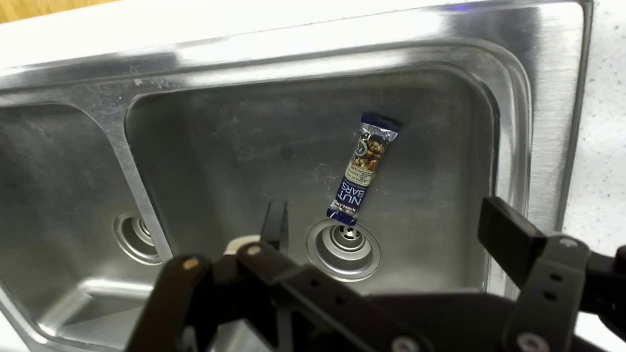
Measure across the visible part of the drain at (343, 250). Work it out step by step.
Real size ≈ 11.2 cm
Opposite edges: (306, 244), (380, 257)
Apparent size = √((380 - 306)² + (257 - 244)²) = 75 px
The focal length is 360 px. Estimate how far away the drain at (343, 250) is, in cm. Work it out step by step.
Distance = focal length · real size / apparent size = 360 · 11.2 / 75 = 53.8 cm
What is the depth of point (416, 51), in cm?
25.8
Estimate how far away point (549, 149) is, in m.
0.26
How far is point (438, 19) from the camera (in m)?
0.24
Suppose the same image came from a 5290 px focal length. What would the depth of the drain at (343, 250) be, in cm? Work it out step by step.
Distance = focal length · real size / apparent size = 5290 · 11.2 / 75 = 790.0 cm
